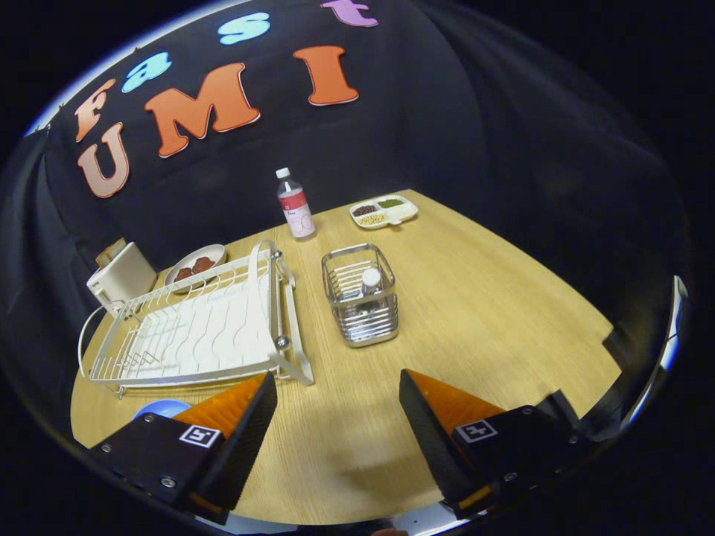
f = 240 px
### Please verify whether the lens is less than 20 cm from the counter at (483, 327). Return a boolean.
false

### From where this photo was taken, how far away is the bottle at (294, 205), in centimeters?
49.6 cm

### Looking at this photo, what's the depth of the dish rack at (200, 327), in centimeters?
34.8 cm

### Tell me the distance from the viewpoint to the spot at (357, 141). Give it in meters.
0.654 m

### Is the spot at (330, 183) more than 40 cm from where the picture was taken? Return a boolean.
true

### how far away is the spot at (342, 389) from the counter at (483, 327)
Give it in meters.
0.187 m

